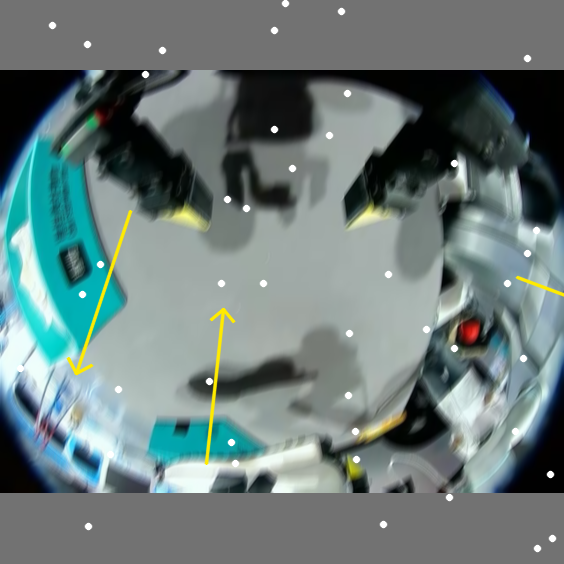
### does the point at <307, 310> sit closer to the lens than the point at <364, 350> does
yep

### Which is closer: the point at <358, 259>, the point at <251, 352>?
the point at <358, 259>

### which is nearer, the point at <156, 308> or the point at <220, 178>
the point at <220, 178>

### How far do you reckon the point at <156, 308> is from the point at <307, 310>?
approx. 9.8 in

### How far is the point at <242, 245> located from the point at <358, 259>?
approx. 6.7 in

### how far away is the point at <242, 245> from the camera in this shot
approx. 9.5 in

